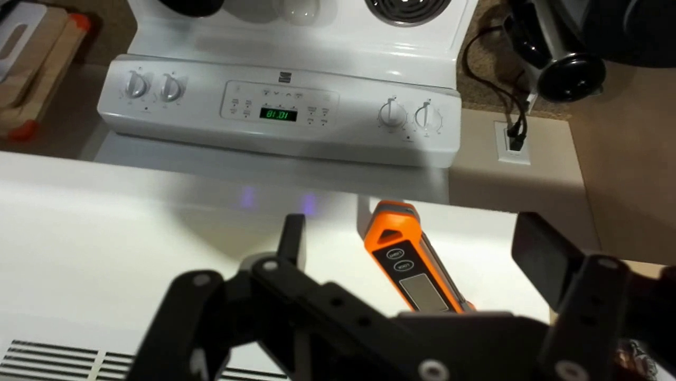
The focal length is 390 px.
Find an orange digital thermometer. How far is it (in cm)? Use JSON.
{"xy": [397, 245], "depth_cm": 25.2}
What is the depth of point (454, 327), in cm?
9.2
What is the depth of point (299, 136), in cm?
79.3
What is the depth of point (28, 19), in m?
0.835
